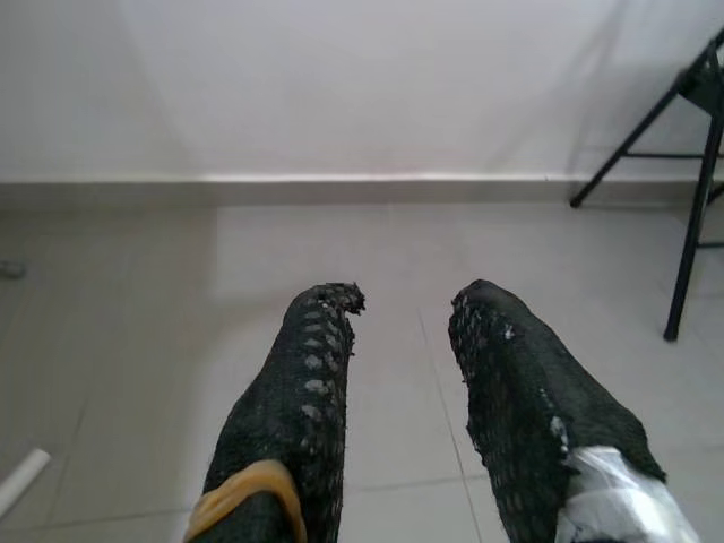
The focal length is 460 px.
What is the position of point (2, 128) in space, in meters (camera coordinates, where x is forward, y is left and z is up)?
(0.916, 0.725, 0.287)

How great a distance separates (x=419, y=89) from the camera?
0.96 meters

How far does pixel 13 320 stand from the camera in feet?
2.81

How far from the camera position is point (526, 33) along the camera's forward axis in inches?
35.51

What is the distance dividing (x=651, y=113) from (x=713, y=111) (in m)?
0.14

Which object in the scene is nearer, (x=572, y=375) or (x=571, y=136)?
(x=572, y=375)

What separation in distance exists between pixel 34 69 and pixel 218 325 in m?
0.60

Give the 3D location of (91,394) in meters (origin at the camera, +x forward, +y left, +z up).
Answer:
(0.791, 0.471, -0.216)

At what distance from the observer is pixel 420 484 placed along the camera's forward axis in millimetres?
722

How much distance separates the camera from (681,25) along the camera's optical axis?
92.6 centimetres

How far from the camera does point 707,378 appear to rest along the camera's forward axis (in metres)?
0.89

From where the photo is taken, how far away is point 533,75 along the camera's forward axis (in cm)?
96.7

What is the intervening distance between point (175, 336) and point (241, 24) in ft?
1.97

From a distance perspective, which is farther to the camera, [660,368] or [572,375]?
[660,368]

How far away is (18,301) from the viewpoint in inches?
34.75

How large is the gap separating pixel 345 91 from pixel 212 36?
274mm

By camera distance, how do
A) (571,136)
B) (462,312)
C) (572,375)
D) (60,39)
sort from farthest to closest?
(571,136)
(60,39)
(462,312)
(572,375)

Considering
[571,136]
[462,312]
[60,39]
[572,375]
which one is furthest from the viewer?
[571,136]

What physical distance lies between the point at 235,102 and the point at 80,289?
1.609 feet

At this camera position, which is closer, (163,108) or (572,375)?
(572,375)

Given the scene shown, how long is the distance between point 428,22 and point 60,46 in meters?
0.69

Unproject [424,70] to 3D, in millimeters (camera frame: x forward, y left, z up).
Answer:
(935, -130, 411)

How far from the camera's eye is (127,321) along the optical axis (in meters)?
0.87
